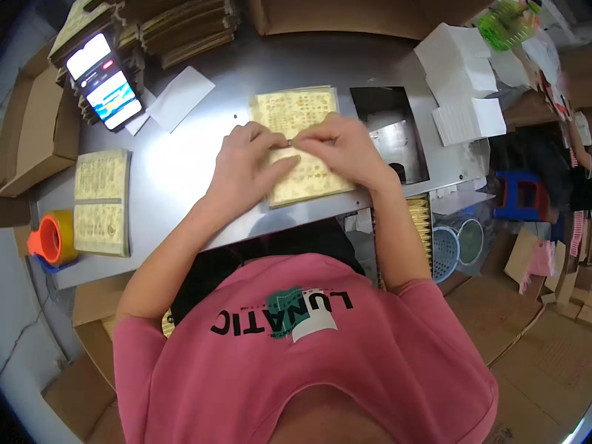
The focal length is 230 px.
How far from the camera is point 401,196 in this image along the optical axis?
27.9 cm

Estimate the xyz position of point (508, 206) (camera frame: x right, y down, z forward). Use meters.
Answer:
(1.675, -0.129, 1.205)

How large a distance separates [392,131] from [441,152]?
12.7 cm

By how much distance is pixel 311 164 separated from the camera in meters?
0.29

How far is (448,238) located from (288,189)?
104.2 centimetres

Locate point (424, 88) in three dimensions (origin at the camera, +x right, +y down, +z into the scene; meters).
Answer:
(0.281, -0.300, 0.381)

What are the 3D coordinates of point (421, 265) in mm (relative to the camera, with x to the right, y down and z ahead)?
(188, 65, 300)

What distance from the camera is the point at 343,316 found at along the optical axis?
0.762 ft

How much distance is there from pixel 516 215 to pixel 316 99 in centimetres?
201.8

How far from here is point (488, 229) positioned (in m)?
1.22

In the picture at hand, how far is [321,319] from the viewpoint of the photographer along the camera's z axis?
22.9 cm

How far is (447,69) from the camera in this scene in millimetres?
263

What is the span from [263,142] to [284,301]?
0.658 ft

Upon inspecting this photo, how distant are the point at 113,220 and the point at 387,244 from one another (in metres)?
0.41

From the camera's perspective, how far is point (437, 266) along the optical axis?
954 millimetres

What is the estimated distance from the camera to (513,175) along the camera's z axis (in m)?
1.20

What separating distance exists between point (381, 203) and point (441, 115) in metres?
0.22

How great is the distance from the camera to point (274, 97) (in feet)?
0.92
